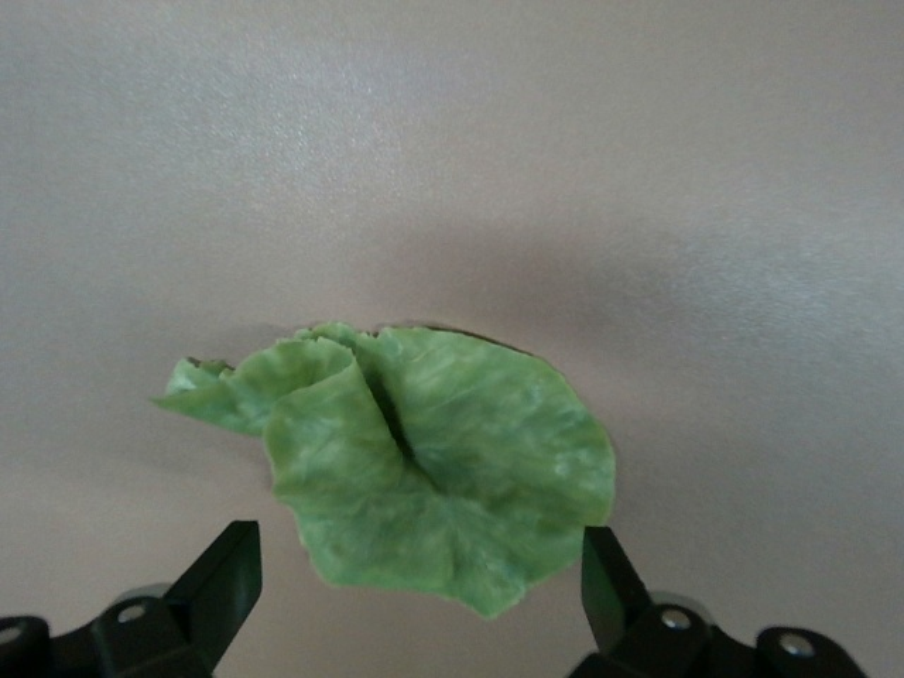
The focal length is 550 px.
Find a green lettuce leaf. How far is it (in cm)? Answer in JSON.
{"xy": [441, 465], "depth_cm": 18.7}
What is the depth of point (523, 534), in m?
0.192
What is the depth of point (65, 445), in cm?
19.3
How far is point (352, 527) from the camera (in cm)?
19.2
